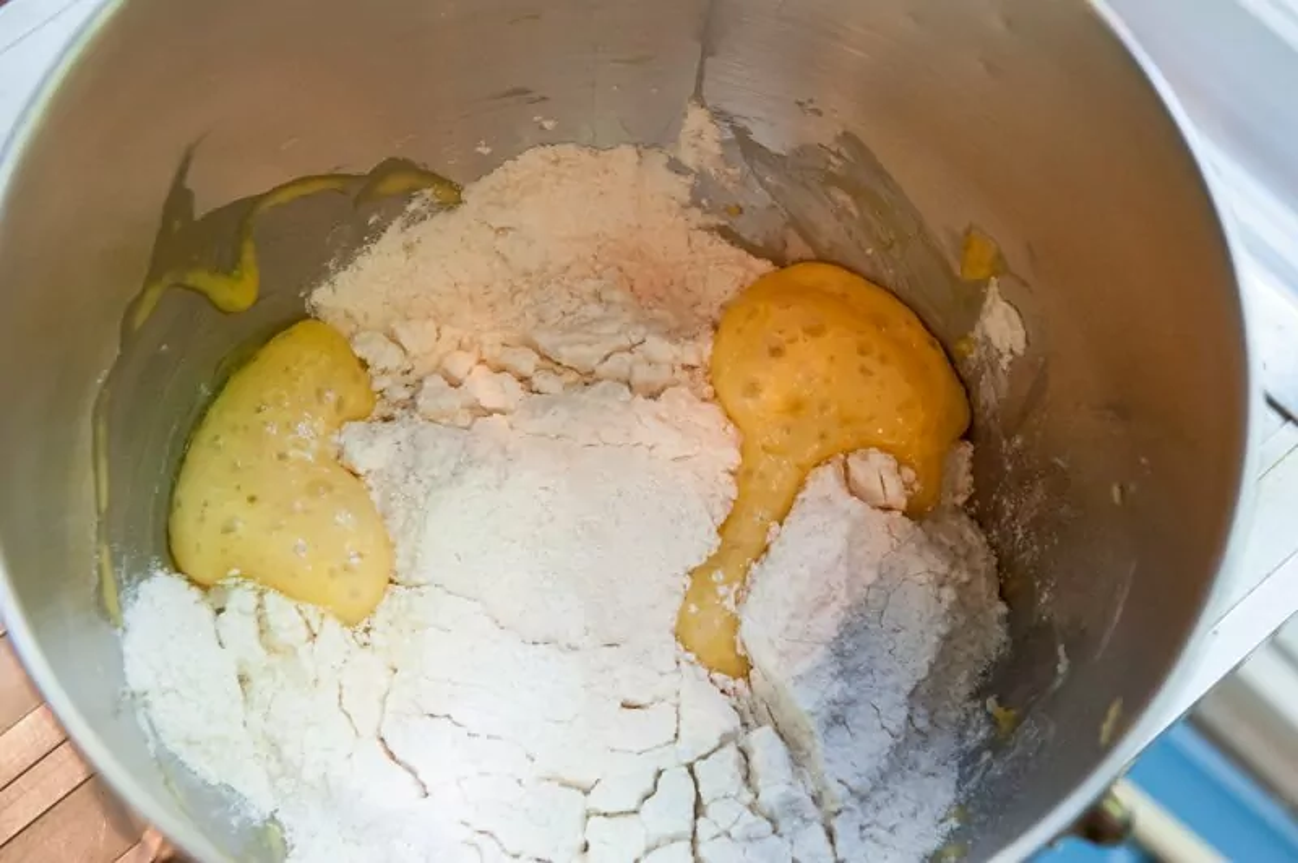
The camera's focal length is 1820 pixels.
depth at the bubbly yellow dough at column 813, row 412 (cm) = 33.3
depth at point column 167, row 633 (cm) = 30.2
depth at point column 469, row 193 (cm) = 33.8
